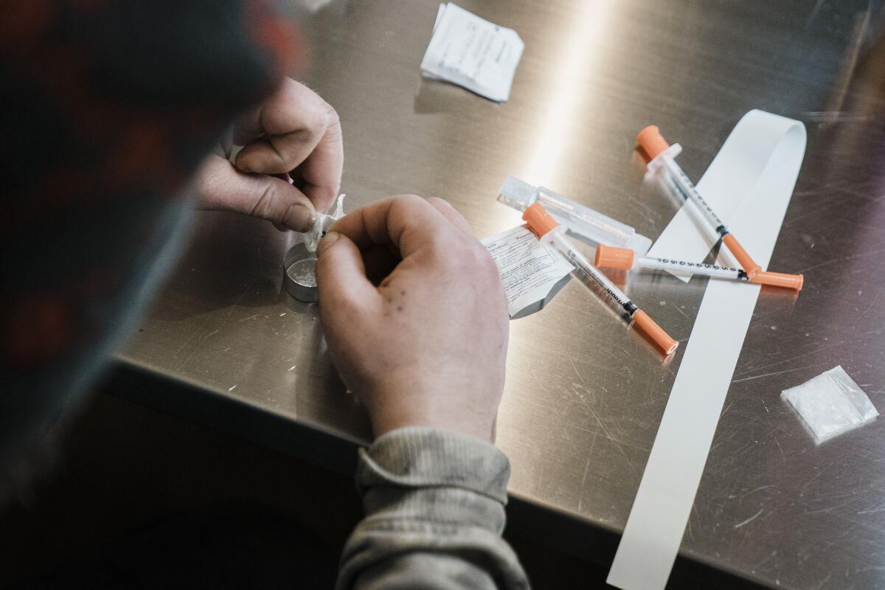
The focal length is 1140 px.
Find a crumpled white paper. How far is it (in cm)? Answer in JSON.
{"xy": [526, 269], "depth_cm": 68.1}
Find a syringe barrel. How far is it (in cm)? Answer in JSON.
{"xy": [691, 268], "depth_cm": 69.9}
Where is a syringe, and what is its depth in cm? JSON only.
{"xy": [692, 267], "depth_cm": 70.0}
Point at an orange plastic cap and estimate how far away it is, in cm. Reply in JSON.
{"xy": [779, 279], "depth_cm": 70.0}
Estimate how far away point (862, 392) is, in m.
0.66
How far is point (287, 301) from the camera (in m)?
0.65
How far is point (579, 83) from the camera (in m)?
0.79
